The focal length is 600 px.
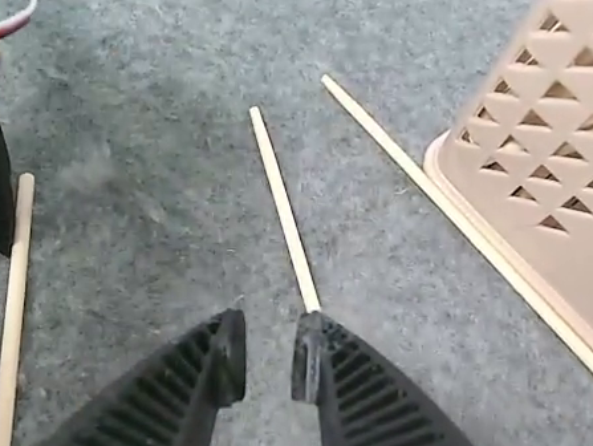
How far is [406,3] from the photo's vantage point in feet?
1.044

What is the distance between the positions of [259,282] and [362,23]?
15.1cm

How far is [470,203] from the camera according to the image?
261 millimetres

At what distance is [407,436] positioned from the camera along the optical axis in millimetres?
95

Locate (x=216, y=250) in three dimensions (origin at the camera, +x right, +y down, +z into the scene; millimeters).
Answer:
(-32, 11, 240)

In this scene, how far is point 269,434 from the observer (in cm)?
21.2

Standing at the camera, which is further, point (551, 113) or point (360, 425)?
point (551, 113)

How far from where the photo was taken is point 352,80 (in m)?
0.289

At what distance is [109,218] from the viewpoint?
238mm

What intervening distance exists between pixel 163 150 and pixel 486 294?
0.149 m

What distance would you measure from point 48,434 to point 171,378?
0.387 feet

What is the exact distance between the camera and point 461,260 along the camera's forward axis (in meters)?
0.256

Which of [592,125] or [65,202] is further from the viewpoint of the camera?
[65,202]

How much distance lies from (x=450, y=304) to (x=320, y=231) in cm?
6.1

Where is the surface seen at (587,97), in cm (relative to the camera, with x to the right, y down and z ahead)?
(9.0, -3.9, 18.7)

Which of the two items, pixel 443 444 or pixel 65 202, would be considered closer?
pixel 443 444

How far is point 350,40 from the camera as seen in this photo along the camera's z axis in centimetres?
30.0

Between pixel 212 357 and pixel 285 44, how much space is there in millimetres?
209

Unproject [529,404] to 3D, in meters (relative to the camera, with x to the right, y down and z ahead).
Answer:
(0.091, 0.071, 0.234)

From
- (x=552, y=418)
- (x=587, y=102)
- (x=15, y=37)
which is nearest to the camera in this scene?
(x=587, y=102)

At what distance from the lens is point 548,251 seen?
0.780 ft

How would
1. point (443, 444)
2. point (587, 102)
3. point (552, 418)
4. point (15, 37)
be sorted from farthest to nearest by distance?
point (15, 37), point (552, 418), point (587, 102), point (443, 444)

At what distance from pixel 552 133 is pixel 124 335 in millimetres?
167
